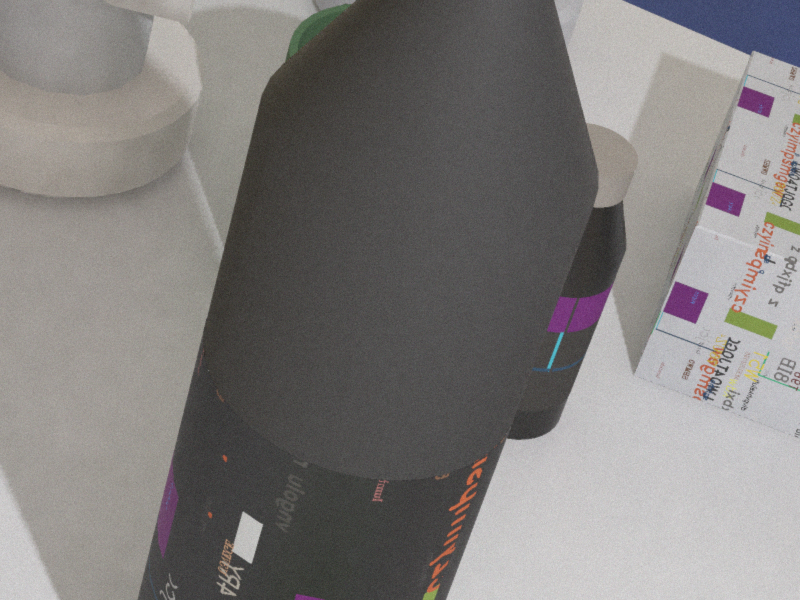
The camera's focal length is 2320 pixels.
[request] the camera and point (354, 485) less than 28 centimeters apart? (Y/N)
[reply] N
[request] What's the z-distance of point (45, 88) from the camera? I need it in centimeters.
[reply] 88.6 centimeters
[request] Any idea how far point (323, 554) is from point (354, 485)? I need it in centimeters.
[reply] 2.8 centimeters
[request] Point (208, 462) is it farther from camera than point (551, 359)? (Y/N)
[reply] N
[request] Is point (694, 275) further back in the scene than point (323, 554)? (Y/N)
[reply] Y
